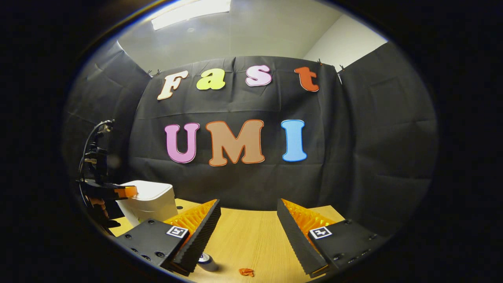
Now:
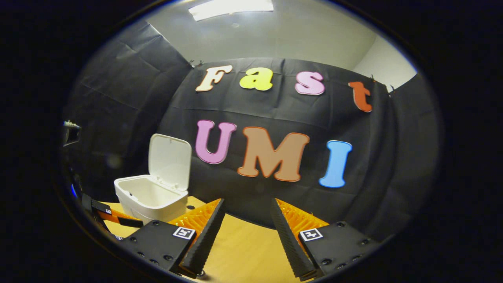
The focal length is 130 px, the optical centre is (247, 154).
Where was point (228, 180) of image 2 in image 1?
[203, 174]
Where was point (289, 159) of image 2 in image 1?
[250, 143]
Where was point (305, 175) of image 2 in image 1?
[269, 155]
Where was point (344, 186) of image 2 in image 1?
[307, 158]
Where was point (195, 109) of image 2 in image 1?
[160, 117]
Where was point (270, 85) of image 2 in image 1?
[223, 83]
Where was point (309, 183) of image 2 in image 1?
[274, 161]
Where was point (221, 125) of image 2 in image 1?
[186, 127]
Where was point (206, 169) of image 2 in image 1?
[181, 169]
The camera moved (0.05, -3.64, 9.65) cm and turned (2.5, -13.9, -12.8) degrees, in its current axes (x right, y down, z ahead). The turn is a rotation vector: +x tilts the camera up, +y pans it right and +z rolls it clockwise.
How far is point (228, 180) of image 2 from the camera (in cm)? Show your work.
In image 1: (203, 174)
Lens distortion: small
Corrected for the turn = (203, 174) rotated by (-2.5, 13.9, 12.8) degrees = (232, 172)
Parallax in y = 172 - 180 = -8 px, too small to triangulate
Estimated depth ≈ 69.8 cm
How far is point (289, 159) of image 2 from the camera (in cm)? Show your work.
In image 1: (250, 143)
Lens distortion: small
Corrected for the turn = (250, 143) rotated by (-2.5, 13.9, 12.8) degrees = (284, 153)
Parallax in y = 153 - 159 = -6 px, too small to triangulate
Estimated depth ≈ 60.3 cm
